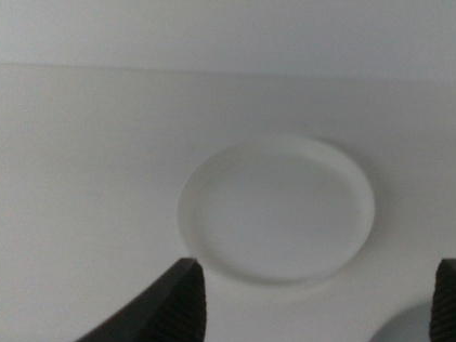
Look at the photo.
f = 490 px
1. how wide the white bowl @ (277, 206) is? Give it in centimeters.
Approximately 18.5cm.
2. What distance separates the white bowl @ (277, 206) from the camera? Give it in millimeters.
The depth is 474mm.
